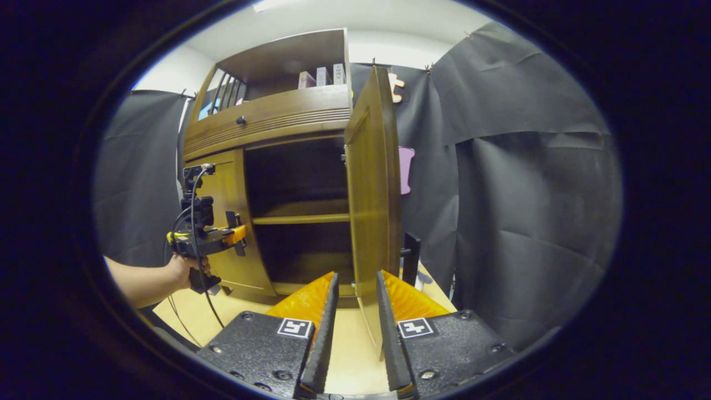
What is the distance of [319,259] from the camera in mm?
686

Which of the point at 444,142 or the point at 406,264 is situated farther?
the point at 444,142

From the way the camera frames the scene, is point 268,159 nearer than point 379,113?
No

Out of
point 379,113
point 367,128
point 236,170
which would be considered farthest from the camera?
point 236,170

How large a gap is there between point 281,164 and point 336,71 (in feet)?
1.680

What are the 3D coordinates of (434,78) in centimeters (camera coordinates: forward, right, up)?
(85.1, 51.0, 94.8)

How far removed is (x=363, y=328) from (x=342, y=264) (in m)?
0.295

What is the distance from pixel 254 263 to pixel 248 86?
1038 mm

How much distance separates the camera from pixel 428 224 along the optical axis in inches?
39.83

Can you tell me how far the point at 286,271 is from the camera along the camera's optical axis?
1.892ft

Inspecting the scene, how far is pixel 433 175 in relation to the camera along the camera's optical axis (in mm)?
961

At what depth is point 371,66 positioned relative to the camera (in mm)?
919

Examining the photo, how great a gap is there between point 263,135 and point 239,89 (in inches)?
28.58

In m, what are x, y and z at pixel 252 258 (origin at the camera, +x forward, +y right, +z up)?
(0.424, -0.301, -0.182)

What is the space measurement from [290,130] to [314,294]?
1.245 feet

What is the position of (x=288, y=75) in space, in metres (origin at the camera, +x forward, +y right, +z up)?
(0.662, -0.371, 0.752)

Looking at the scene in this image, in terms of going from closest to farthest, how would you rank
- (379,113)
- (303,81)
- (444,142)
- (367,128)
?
(379,113), (367,128), (303,81), (444,142)

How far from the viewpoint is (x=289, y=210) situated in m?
0.528

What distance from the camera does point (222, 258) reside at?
428 millimetres

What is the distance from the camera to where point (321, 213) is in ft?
1.618

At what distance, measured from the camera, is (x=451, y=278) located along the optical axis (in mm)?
975

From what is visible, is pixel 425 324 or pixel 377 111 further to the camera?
pixel 377 111

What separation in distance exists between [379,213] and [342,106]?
336mm
